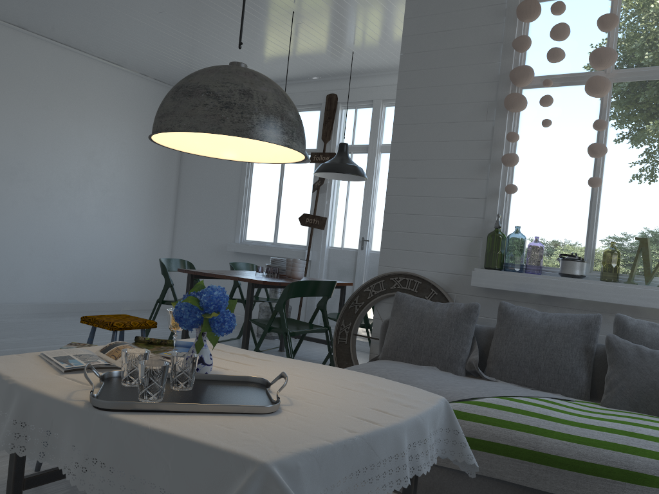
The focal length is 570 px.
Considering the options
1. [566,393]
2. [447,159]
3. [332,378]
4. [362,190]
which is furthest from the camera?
[362,190]

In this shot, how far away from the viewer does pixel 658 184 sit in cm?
375

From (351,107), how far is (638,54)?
443 cm

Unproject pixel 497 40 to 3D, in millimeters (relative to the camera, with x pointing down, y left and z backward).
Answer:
(-1646, -1270, -4323)

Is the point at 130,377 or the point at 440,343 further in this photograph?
the point at 440,343

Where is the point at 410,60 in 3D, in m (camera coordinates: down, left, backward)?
(-1.63, -0.67, -4.72)

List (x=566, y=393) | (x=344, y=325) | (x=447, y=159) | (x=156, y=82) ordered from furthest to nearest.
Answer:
1. (x=156, y=82)
2. (x=344, y=325)
3. (x=447, y=159)
4. (x=566, y=393)

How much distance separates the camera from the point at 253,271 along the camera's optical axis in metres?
6.39

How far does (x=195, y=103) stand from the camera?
75.9 inches

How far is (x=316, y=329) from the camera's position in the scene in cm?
494

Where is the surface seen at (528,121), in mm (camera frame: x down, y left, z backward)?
(-1005, -1477, -4232)

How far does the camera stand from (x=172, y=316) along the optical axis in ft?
8.05

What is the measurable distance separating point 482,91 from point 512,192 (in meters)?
0.86

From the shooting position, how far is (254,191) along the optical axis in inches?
345

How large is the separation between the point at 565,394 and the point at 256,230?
6024mm

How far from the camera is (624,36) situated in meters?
3.90

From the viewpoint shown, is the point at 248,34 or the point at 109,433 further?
the point at 248,34

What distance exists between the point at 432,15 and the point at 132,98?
565 centimetres

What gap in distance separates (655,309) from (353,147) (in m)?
4.85

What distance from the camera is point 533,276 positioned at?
3944 millimetres

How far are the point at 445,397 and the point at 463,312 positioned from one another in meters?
0.84

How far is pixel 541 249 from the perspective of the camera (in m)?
12.1
